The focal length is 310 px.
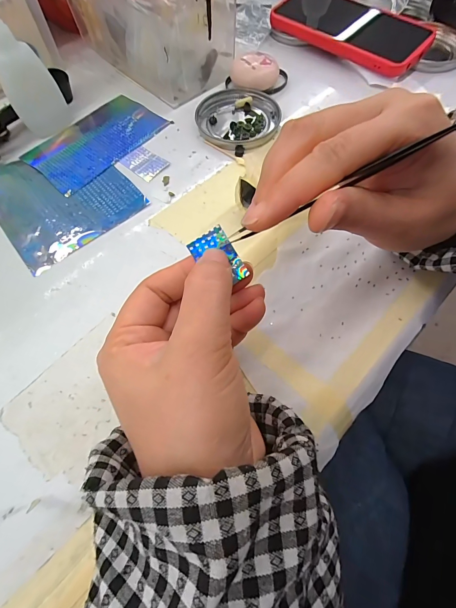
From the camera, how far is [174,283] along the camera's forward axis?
6.15 inches

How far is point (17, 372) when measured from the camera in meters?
0.198

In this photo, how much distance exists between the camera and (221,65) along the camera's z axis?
1.107 feet

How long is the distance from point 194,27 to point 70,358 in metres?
0.299

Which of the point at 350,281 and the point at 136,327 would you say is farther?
the point at 350,281

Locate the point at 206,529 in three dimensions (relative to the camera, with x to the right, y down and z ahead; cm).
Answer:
(-0.6, 6.5, 8.9)

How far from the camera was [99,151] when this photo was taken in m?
0.283

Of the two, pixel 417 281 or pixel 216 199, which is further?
pixel 216 199

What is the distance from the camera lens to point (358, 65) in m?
0.323

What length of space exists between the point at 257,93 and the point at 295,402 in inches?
11.62

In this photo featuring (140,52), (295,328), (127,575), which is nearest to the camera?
(127,575)

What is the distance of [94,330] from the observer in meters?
0.209

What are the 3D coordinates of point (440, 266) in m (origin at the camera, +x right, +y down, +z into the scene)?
(0.131, -0.023, 0.191)

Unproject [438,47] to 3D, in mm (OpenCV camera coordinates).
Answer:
(237, -289, 348)

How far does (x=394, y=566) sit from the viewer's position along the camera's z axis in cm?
25.0

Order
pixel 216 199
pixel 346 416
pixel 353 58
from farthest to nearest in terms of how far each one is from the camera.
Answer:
pixel 353 58, pixel 216 199, pixel 346 416

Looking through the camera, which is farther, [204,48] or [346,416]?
[204,48]

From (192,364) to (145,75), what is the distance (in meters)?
0.330

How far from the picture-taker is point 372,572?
0.242 metres

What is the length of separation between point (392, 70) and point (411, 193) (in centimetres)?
25.5

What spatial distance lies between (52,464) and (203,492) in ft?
0.424

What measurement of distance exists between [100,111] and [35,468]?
316 mm

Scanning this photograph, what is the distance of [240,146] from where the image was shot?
0.909 ft
